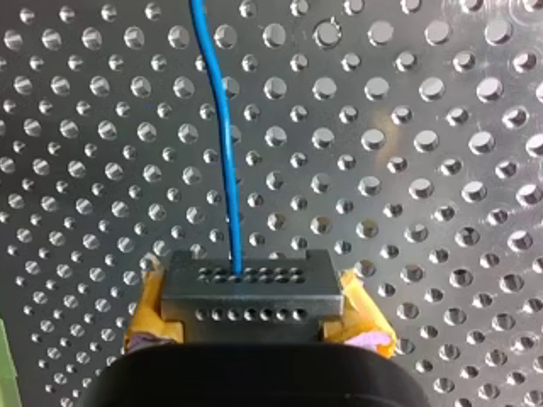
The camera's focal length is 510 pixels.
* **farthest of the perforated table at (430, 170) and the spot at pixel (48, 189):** the spot at pixel (48, 189)
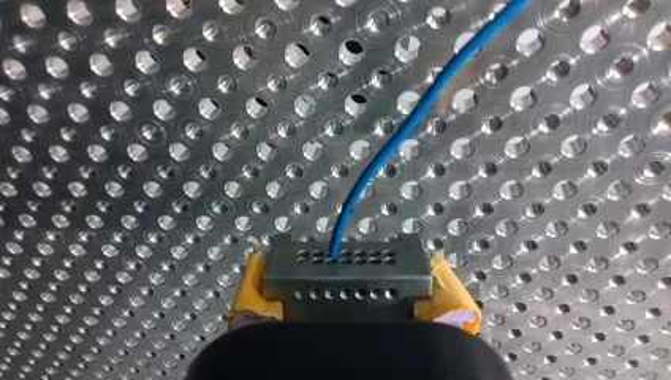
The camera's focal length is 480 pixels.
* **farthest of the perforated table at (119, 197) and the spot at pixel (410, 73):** the perforated table at (119, 197)
